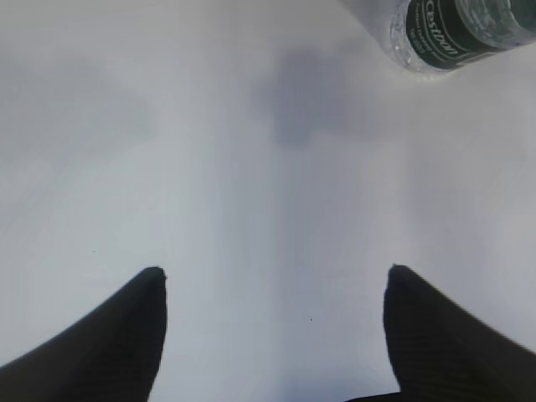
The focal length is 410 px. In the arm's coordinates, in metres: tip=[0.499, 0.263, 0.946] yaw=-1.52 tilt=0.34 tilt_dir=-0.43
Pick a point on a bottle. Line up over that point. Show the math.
Bottle: pixel (456, 33)
Where the gripper would land: (234, 218)
Offset right in the image ≈ 0.112 m
Offset up in the image ≈ 0.106 m
Image right, in the arm's axes = (cos(yaw), sin(yaw)) = (cos(-1.52), sin(-1.52)) = (0.051, -0.999)
Image up, in the arm's axes = (-sin(yaw), cos(yaw)) = (0.999, 0.051)
Move = offset right · image right + offset up · image up = 0.112 · (0.051, -0.999) + 0.106 · (0.999, 0.051) = (0.112, -0.106) m
Target = tip + move = (0.499, 0.263) + (0.112, -0.106) = (0.611, 0.157) m
Length of the move = √(0.112² + (-0.106)²) = 0.154 m
Lined up already (within 0.02 m)? 0.154 ≥ 0.02, so no
